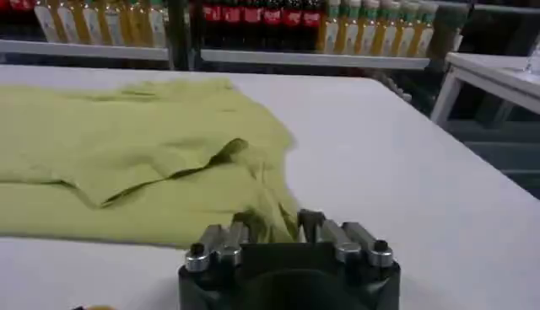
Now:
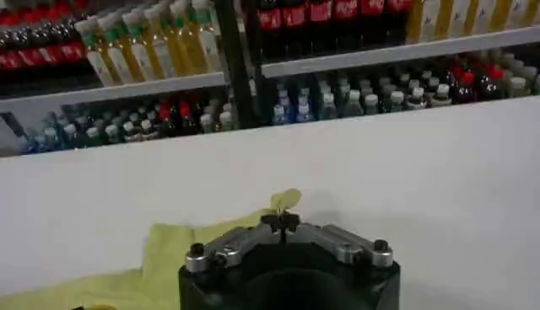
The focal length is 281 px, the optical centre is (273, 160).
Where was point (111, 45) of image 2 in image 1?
[62, 5]
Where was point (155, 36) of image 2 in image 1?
[108, 6]
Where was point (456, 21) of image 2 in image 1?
[349, 43]
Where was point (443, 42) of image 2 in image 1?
[340, 57]
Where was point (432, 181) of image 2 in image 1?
[281, 101]
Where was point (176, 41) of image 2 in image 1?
[127, 15]
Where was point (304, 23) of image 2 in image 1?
[239, 21]
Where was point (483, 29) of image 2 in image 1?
[366, 53]
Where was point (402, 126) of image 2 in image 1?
[278, 81]
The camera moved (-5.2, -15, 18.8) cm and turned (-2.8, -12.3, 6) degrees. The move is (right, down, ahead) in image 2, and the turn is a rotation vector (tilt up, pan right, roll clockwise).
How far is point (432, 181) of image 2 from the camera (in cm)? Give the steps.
Match in image 1: (281, 101)
Lens distortion: small
Without the rotation = (281, 101) rotated by (2.8, 12.3, -6) degrees = (336, 81)
Disparity in y = 81 - 181 = -100 px
Pixels from centre = 81 - 160 = -79 px
Depth = (focal length * move down - pixels from centre * move ahead) / disparity = (281 * (-15) - (-79) * 18.8) / (-100) = (-4215 - (-1485.2)) / (-100) = -2729.8 / (-100) = 27.3 cm
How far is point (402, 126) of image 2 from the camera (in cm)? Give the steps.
Match in image 1: (278, 81)
Lens distortion: small
Without the rotation = (278, 81) rotated by (2.8, 12.3, -6) degrees = (330, 60)
Disparity in x = 330 - 402 = -72 px
Pixels from centre = 330 - 273 = 57 px
Depth = (focal length * move right - pixels from centre * move ahead) / disparity = (281 * (-5.2) - 57 * 18.8) / (-72) = (-1461.2 - 1071.6) / (-72) = -2532.8 / (-72) = 35.2 cm
